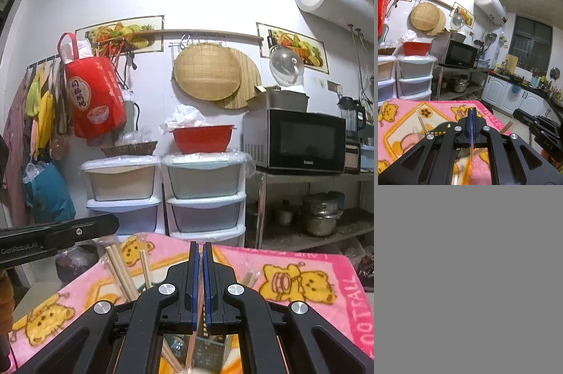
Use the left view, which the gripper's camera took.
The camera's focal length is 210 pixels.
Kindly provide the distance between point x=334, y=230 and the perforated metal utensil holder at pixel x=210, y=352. 111.0 centimeters
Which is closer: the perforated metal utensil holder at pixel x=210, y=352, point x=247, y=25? the perforated metal utensil holder at pixel x=210, y=352
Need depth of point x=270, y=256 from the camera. 59.1 centimeters
